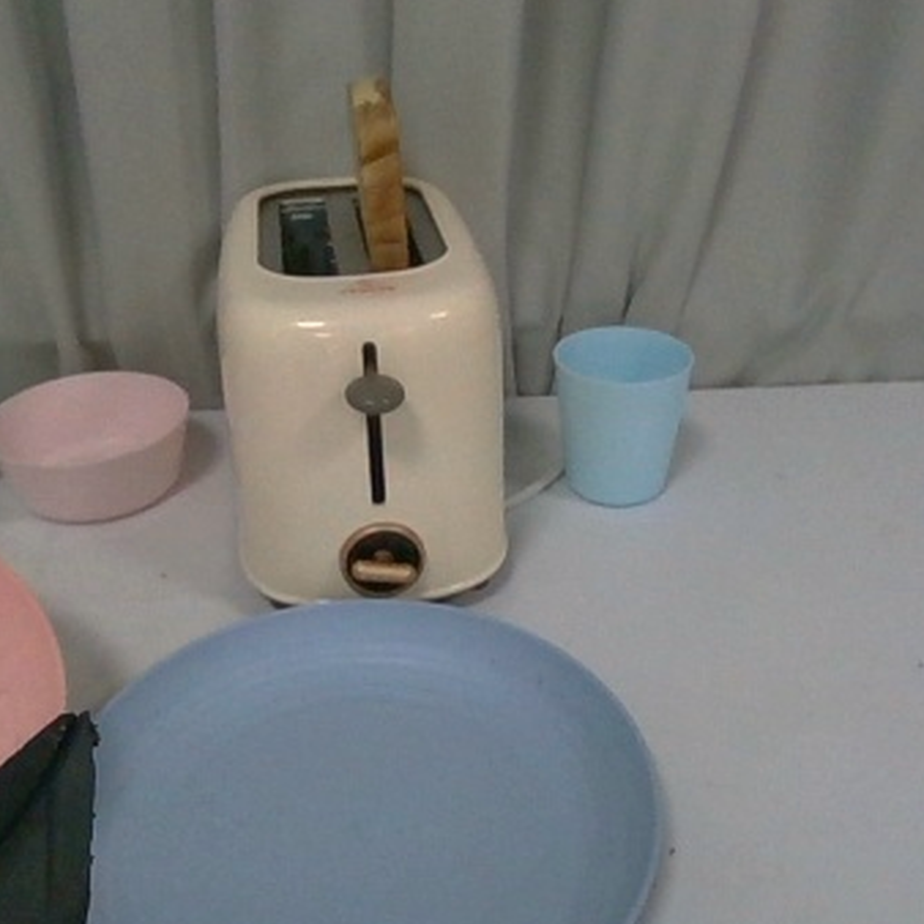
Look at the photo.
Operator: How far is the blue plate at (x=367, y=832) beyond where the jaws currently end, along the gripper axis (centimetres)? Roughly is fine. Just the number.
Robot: 21
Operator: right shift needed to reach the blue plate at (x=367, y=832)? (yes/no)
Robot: no
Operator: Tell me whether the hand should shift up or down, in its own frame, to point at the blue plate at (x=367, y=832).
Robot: down
